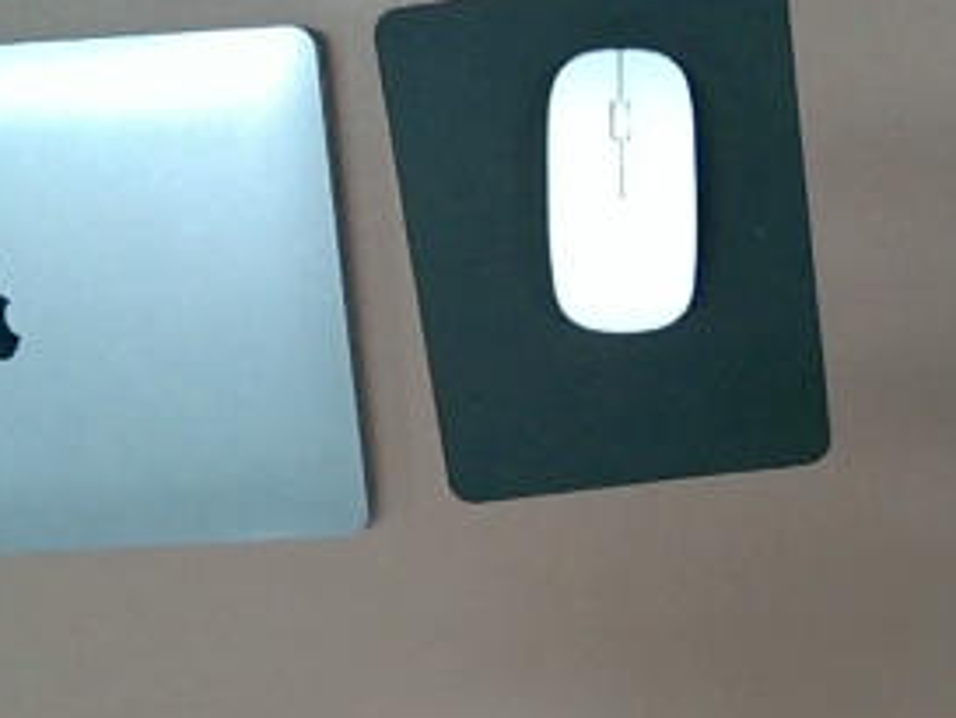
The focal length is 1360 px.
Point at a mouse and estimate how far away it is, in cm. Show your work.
Pixel: (618, 113)
Edges: (623, 50), (623, 334)
Apparent span = 334 - 50 = 284 px
Actual span: about 11.1 cm
Depth = focal length * actual span / apparent span = 1360 * 11.1 / 284 = 53.2 cm
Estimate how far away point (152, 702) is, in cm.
60.4
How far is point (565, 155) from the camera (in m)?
0.53
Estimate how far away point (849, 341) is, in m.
0.57
